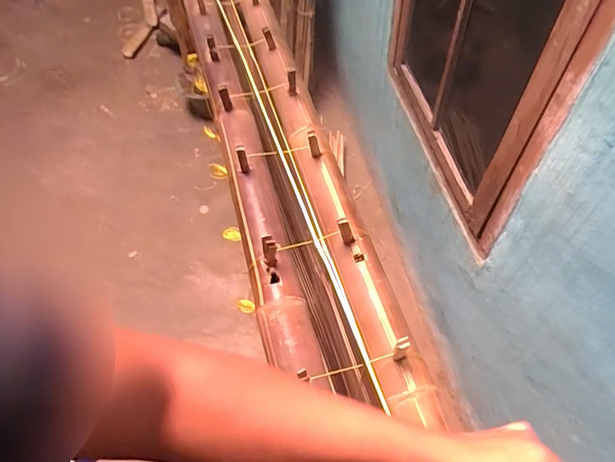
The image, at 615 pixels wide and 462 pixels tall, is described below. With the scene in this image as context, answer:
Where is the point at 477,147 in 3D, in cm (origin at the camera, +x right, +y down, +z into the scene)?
(91.8, -45.3, 235.2)

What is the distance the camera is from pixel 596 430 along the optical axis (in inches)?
25.88

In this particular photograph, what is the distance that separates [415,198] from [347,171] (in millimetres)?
635

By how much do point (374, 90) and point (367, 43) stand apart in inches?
6.55

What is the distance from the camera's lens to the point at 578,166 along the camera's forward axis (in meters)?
0.588

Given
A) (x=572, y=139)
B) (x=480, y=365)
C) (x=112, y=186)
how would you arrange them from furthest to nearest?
(x=112, y=186) > (x=480, y=365) > (x=572, y=139)

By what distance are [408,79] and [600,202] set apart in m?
0.788

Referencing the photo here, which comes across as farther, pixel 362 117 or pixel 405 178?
pixel 362 117

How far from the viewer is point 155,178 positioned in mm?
1861

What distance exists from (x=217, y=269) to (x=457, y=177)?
3.249 ft

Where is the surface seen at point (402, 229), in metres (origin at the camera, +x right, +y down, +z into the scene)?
(0.349, -0.007, 1.625)

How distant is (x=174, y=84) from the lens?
2.059 metres

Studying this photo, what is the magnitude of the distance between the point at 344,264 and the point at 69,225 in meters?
1.592

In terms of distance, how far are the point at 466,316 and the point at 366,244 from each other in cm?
55.6

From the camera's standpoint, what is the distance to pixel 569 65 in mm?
576

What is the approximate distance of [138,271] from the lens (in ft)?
5.524

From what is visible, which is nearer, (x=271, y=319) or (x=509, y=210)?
(x=271, y=319)

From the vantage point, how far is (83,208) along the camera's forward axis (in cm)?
186.1

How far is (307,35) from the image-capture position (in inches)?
83.25

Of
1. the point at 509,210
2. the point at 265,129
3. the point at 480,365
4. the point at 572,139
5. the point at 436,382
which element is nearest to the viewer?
the point at 572,139

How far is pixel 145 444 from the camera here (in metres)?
0.365

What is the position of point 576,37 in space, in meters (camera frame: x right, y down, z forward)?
(0.350, -0.252, 0.556)

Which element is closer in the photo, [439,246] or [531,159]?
[531,159]
